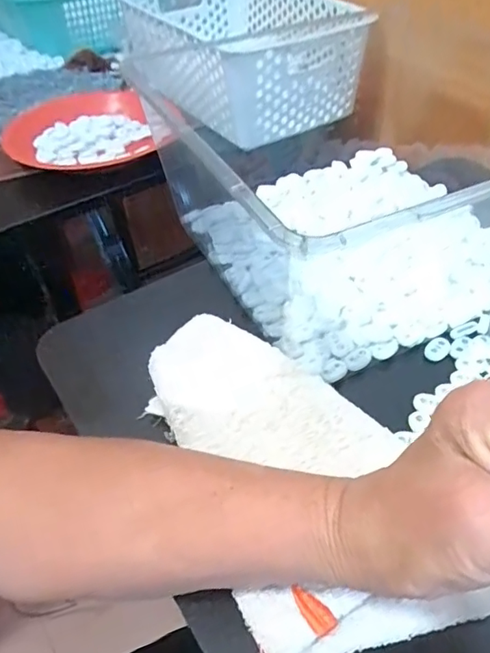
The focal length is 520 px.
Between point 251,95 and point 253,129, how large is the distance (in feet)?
0.12

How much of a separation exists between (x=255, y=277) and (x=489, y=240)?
21.3 centimetres

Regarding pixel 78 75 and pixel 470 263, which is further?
pixel 78 75

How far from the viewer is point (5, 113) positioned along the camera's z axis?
68.4 centimetres

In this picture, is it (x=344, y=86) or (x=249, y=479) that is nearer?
(x=249, y=479)

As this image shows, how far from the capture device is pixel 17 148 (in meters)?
0.61

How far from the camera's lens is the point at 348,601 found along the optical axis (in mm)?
246

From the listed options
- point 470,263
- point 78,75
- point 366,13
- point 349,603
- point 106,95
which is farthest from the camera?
point 78,75

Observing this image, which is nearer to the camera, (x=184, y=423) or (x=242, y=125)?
(x=184, y=423)

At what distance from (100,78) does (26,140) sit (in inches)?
8.41

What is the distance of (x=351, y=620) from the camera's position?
24.3cm

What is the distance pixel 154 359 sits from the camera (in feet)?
1.13

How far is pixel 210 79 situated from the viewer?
1.979ft

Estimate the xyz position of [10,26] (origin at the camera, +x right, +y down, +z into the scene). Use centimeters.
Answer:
(-38.7, -49.7, 91.4)

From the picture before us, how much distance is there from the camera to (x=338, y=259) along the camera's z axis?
43.6 cm

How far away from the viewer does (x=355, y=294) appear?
41.2 cm

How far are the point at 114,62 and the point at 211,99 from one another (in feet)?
0.77

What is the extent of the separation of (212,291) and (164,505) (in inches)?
9.25

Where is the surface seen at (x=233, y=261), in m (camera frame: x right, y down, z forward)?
(-0.009, -0.056, 0.457)

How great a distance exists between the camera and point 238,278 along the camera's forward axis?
1.444 ft

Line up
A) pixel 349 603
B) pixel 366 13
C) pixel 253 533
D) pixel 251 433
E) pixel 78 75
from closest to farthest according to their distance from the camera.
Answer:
pixel 253 533 → pixel 349 603 → pixel 251 433 → pixel 366 13 → pixel 78 75

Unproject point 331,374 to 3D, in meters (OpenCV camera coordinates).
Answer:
(0.061, 0.034, 0.362)

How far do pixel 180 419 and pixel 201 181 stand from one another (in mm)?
402
